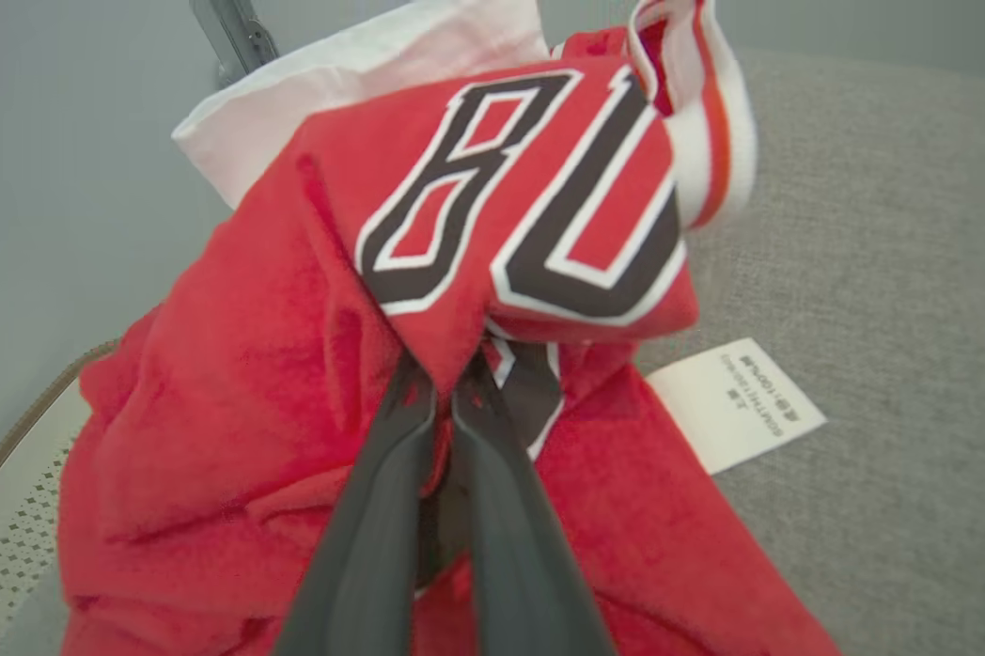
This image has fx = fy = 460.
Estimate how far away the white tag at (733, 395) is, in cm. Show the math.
True span ≈ 2.9 cm
Edge pixels: (704, 351), (769, 449)
Span in the image = √((769 - 704)² + (449 - 351)²) = 118 px
Distance from the camera = focal length · true span / span in the image = 460 · 2.9 / 118 = 11.3 cm
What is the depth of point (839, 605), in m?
0.089
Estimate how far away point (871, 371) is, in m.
0.114
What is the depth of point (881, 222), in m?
0.139
